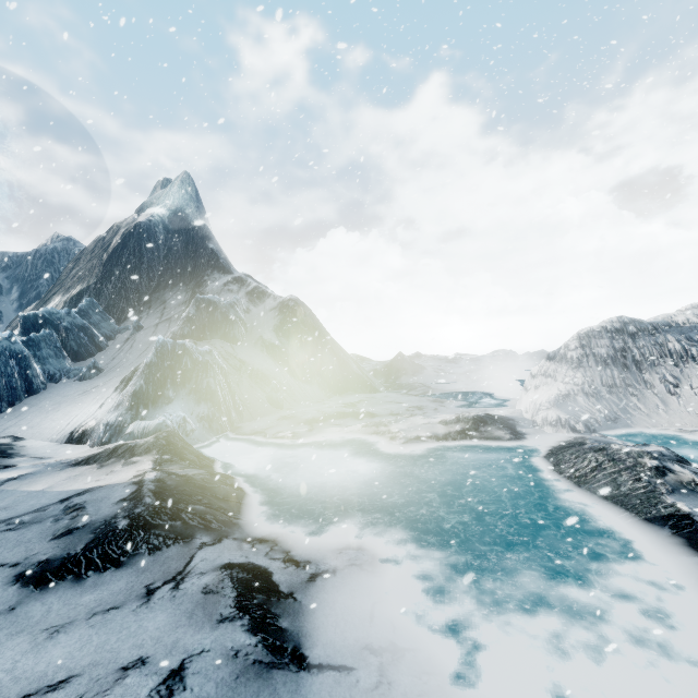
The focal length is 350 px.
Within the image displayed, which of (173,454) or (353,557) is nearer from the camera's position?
(353,557)

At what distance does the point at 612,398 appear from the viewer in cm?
1695

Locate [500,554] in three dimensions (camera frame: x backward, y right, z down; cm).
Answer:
(-716, 310, 422)

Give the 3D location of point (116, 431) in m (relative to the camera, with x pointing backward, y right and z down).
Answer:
(-18.42, -12.29, 4.35)

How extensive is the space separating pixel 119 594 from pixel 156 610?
1.25 metres

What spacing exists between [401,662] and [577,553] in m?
4.56

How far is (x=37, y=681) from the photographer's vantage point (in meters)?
4.34

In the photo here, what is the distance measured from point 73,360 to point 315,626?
34.6 m

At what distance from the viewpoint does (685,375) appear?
1692 centimetres

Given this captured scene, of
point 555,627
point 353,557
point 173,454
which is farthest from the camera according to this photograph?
point 173,454

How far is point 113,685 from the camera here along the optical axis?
4078 mm

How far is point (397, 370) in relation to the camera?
4597 centimetres

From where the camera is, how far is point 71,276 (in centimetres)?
4041

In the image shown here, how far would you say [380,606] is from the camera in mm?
5672

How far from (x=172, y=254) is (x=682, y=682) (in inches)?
2030

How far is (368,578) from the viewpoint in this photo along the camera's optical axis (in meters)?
6.34

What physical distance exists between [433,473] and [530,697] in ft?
25.9

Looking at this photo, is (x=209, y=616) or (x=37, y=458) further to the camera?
(x=37, y=458)

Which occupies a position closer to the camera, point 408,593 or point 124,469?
point 408,593

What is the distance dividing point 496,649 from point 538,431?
41.1 feet

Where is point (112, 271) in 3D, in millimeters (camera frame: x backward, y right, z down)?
(-40188, -27189, -8979)

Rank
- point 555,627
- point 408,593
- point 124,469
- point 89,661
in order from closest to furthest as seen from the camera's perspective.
point 89,661
point 555,627
point 408,593
point 124,469

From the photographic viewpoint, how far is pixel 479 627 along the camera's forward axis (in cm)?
527
